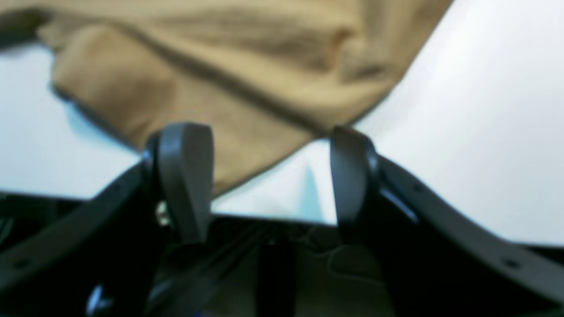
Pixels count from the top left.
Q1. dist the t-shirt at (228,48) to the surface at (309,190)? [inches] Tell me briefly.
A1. I get 4 inches.

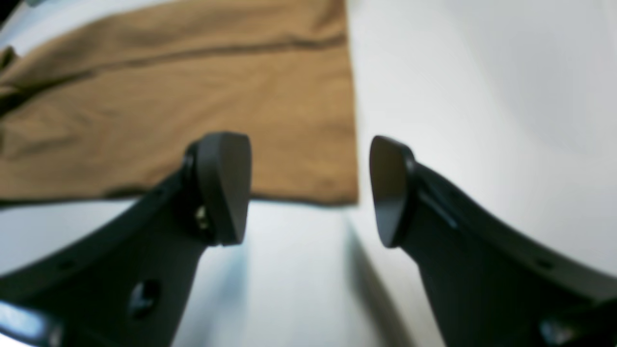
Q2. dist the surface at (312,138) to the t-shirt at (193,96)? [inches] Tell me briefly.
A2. I get 5 inches.

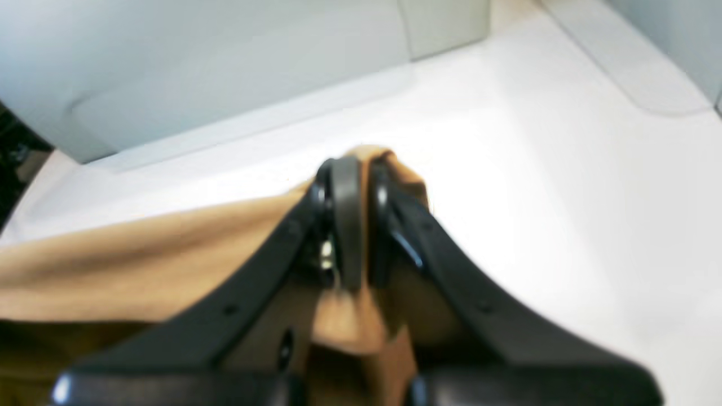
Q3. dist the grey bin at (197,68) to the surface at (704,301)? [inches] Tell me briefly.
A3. I get 24 inches.

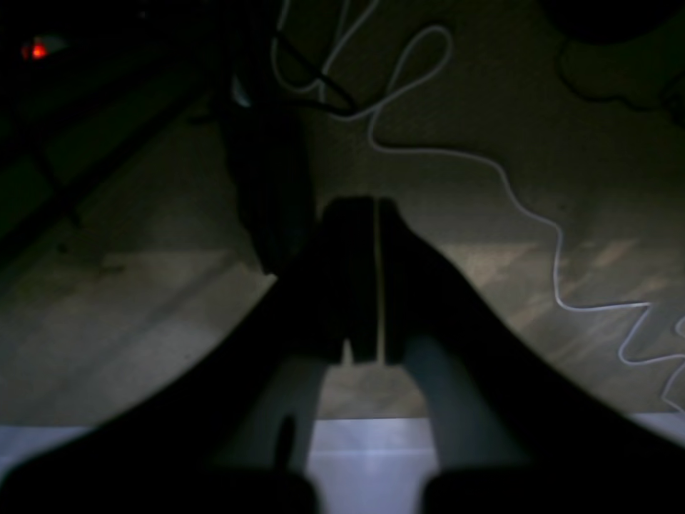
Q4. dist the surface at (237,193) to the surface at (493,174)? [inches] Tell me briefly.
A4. I get 15 inches.

